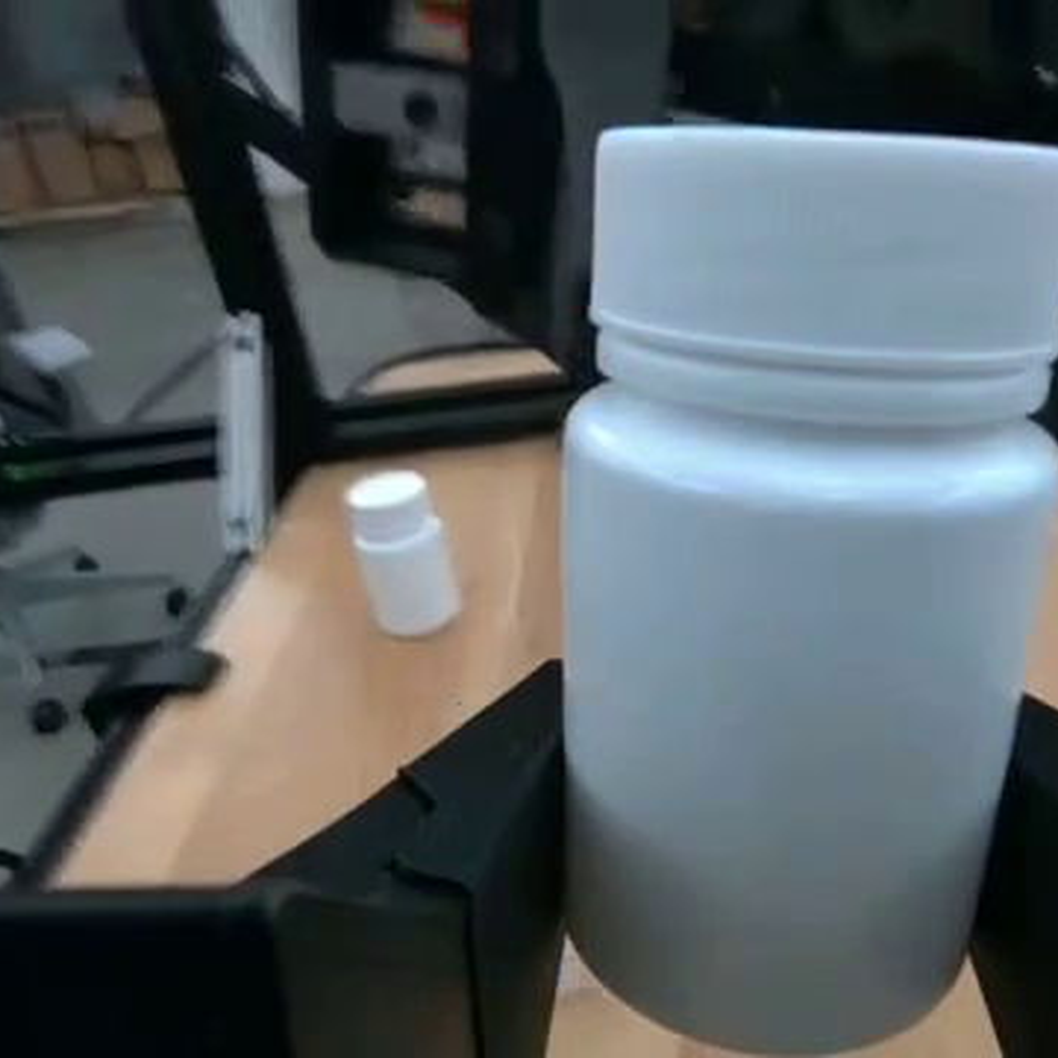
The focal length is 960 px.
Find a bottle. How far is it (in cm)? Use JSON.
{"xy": [815, 465], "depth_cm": 6.6}
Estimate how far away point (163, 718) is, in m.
0.414
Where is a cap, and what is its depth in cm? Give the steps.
Position in the image: (841, 245)
Edge pixels: (833, 352), (845, 132)
Size in pixels = sqrt((845 - 833)^2 + (352 - 132)^2) = 220 px
Real size: about 1.4 cm
Depth = focal length * real size / size in pixels = 960 * 1.4 / 220 = 6.1 cm
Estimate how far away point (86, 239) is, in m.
5.421
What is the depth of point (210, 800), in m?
0.365
